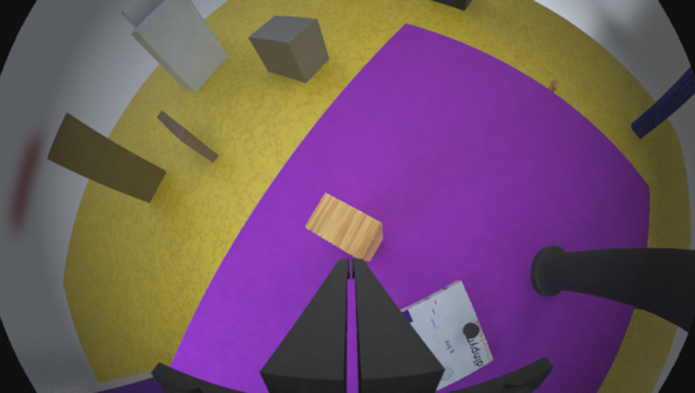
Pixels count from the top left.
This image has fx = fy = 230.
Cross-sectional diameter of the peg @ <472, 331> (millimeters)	22
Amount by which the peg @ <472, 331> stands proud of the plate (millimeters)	14
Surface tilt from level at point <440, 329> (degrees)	0
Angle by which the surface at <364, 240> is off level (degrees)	0
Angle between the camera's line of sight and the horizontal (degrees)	71
